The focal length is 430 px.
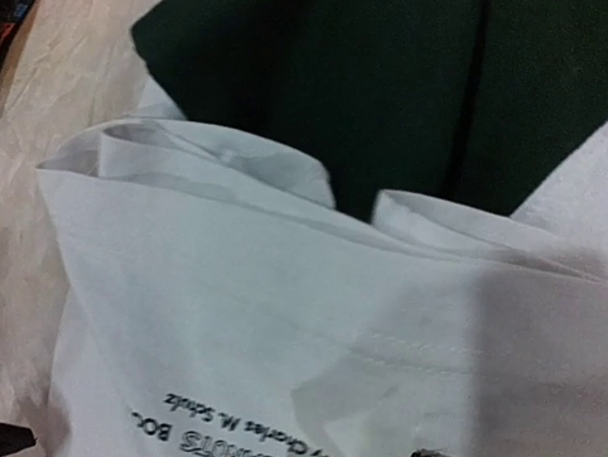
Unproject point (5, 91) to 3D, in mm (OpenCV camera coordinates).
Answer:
(-254, -120, 295)

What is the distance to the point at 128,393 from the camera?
13.0cm

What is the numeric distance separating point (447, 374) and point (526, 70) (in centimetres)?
8.4

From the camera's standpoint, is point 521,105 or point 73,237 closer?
point 521,105

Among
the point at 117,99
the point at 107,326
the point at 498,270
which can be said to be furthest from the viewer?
the point at 117,99

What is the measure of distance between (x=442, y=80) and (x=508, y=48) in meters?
0.02

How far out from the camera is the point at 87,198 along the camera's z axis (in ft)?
0.48

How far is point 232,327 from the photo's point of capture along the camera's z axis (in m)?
0.12

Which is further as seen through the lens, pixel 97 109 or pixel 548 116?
pixel 97 109

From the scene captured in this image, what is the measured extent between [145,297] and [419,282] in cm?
8.6

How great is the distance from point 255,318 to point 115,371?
6.0 cm

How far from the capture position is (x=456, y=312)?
3.62 inches

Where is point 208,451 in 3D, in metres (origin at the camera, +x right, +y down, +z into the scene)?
(-0.030, 0.069, 0.119)

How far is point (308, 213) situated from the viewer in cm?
11.2

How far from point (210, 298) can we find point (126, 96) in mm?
136

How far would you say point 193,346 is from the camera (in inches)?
4.92

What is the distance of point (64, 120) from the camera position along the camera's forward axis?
0.23 m

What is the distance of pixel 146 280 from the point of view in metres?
0.13

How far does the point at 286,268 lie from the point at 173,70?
7.3cm

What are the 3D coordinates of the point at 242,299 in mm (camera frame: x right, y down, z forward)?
(-17, 20, 118)

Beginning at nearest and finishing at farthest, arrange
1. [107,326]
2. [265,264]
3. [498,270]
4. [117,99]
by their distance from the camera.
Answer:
[498,270]
[265,264]
[107,326]
[117,99]

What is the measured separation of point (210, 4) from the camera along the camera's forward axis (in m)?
0.13

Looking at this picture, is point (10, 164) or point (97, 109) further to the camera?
point (10, 164)
